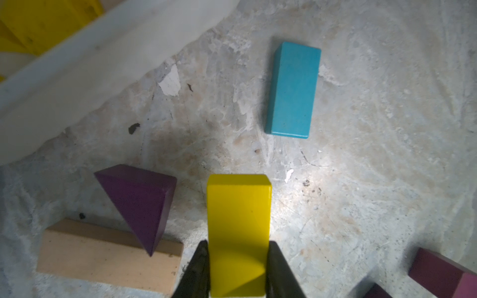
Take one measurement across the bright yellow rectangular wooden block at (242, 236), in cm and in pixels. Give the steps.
Actual size ≈ 2.8 cm
Edges: (208, 236), (269, 236)
Apparent size = 269 − 208 = 61 px
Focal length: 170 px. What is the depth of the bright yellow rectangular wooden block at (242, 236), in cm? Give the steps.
Distance = focal length × actual size ÷ apparent size = 170 × 2.8 ÷ 61 = 7.8 cm
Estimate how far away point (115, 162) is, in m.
0.122
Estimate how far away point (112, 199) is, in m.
0.097
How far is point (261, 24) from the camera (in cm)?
12.4
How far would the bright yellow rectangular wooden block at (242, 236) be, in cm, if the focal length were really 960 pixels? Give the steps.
Distance = focal length × actual size ÷ apparent size = 960 × 2.8 ÷ 61 = 44.1 cm
